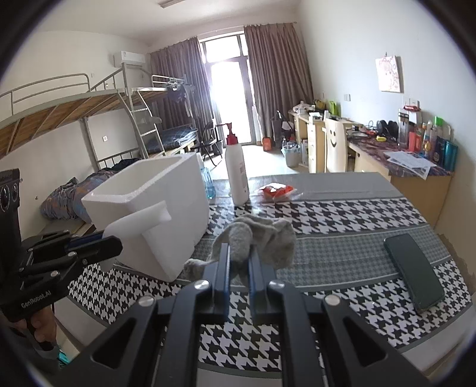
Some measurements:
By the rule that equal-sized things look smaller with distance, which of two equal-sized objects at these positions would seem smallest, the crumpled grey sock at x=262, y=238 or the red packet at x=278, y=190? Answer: The red packet
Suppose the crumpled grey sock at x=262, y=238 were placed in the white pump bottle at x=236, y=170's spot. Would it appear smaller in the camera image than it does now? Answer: Yes
